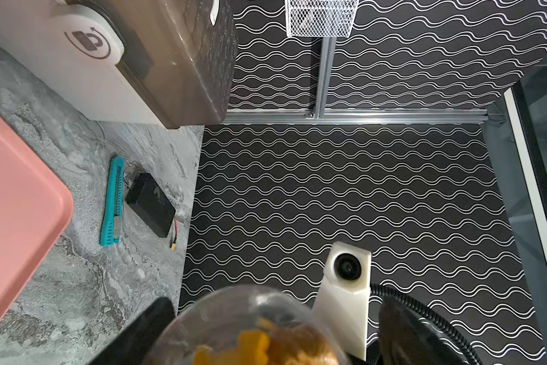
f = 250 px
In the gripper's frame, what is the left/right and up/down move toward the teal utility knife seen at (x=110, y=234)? 27.9 cm left / 19.0 cm down
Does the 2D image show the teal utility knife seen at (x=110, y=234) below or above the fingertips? above
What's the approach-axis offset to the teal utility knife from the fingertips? 26.6 cm
